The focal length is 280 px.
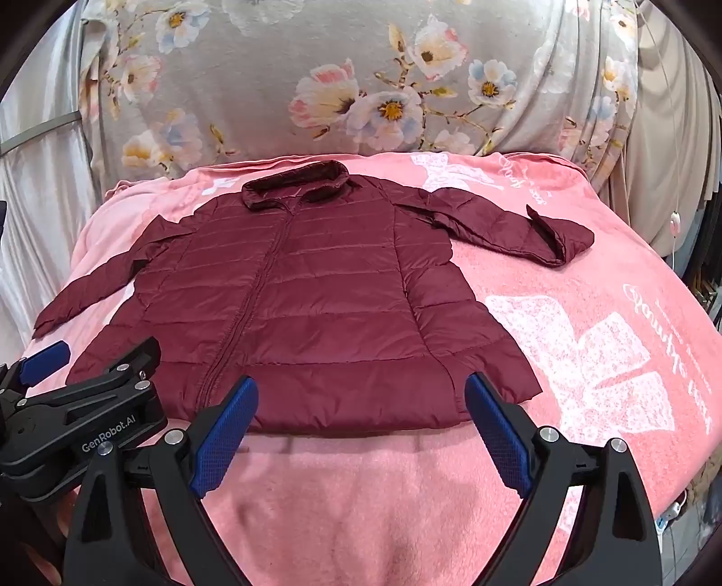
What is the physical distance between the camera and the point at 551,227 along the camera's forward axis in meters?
0.364

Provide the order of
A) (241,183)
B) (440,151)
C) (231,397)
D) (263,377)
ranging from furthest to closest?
(440,151)
(241,183)
(263,377)
(231,397)

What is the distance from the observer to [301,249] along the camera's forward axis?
0.383 m

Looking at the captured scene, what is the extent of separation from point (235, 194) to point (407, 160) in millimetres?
458

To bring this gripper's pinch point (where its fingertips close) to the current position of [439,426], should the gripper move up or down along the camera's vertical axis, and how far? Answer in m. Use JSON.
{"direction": "down", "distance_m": 0.051}

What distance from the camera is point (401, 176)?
0.617 m

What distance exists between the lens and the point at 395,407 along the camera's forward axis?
0.611 ft

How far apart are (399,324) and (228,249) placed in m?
0.302

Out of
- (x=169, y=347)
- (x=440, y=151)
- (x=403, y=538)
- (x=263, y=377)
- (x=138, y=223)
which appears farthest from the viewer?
(x=440, y=151)

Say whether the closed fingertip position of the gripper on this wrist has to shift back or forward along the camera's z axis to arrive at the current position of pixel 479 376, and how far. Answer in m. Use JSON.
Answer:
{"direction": "back", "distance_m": 0.027}

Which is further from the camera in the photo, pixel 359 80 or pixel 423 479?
pixel 359 80

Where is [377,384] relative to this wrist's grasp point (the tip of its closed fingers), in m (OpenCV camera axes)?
(0.010, 0.024, 0.073)

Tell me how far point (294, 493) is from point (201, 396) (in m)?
0.106

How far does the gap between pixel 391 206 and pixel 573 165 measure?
2.337ft

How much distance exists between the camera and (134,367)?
102 millimetres

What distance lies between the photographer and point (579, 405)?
0.192 m

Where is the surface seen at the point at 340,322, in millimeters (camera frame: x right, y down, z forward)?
(-21, 18, 260)

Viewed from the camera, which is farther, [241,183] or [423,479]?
[241,183]

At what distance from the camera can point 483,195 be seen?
54.1 cm

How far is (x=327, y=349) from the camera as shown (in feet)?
0.766

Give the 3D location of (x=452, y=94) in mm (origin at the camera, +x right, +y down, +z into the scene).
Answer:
(247, -573, 582)

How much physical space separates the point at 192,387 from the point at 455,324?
244mm

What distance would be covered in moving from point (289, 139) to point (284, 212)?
305 millimetres

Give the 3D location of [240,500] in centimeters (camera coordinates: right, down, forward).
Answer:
(-9.2, 14.7, 15.6)

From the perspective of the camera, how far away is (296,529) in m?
0.141

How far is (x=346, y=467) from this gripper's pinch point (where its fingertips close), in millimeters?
98
